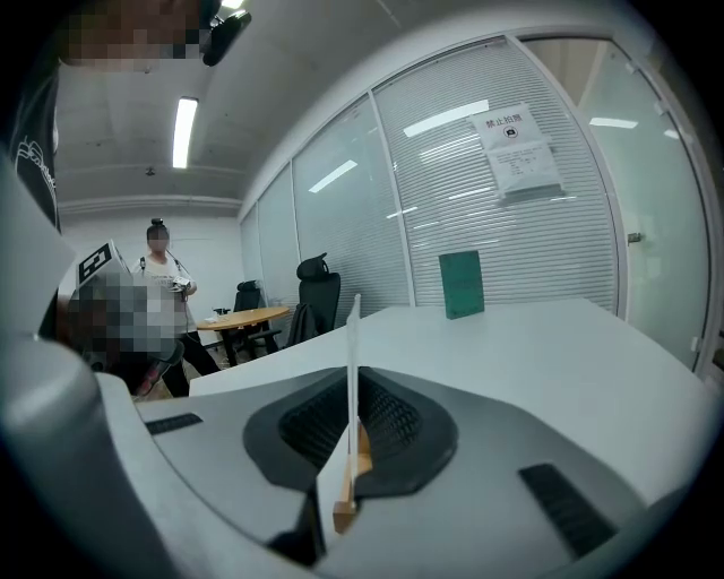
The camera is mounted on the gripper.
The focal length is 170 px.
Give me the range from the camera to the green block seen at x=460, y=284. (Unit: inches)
24.2in.
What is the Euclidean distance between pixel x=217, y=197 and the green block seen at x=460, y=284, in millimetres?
4502mm.
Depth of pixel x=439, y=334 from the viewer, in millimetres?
516mm.
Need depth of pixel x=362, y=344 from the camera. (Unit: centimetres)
54.5cm.
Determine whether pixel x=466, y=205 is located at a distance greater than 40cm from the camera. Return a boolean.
True
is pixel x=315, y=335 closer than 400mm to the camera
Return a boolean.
False
